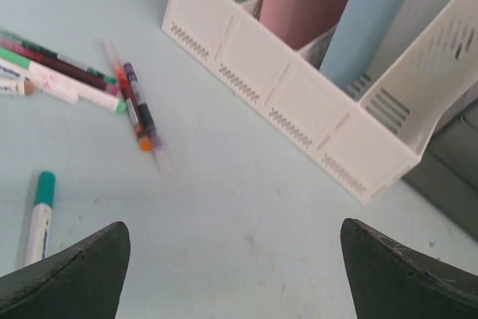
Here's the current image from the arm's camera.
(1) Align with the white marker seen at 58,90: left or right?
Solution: left
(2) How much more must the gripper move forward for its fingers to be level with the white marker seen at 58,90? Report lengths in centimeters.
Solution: 20.2 centimeters
